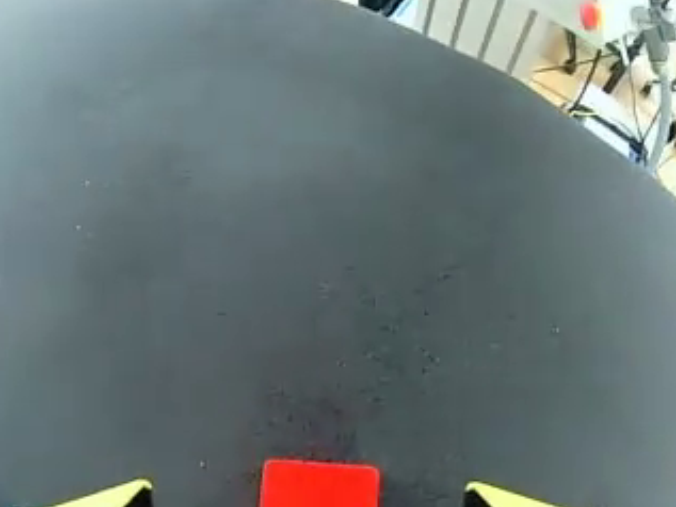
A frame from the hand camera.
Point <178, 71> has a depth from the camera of 8.5 inches.
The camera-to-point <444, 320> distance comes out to 6.3 inches.
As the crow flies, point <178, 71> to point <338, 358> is 6.8 inches.
